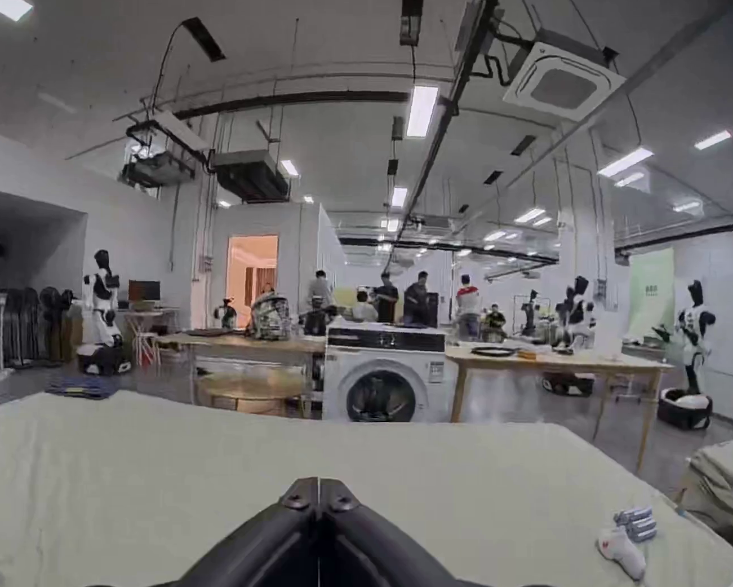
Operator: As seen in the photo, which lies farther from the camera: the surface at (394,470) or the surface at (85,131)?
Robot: the surface at (85,131)
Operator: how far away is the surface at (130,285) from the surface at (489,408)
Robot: 5.67 m
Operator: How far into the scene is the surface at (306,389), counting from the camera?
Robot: 1.83 m
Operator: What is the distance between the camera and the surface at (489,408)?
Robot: 3.36 m
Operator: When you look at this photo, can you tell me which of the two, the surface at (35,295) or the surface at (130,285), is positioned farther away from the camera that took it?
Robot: the surface at (130,285)
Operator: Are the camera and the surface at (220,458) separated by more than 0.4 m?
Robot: yes
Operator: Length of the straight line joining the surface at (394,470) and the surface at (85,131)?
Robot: 8.88 m
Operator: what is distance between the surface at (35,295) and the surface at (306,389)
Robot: 4.80 m
